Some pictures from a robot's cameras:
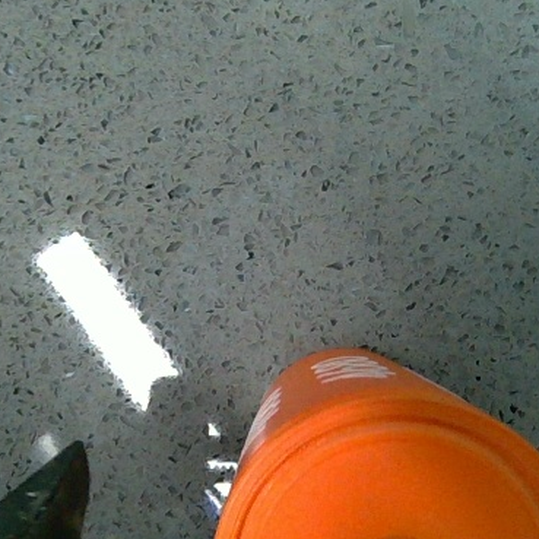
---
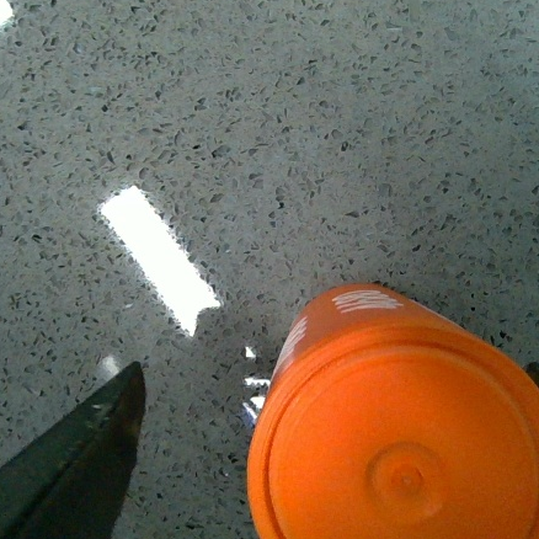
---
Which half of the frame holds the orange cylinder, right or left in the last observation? right
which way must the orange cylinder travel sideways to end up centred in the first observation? left
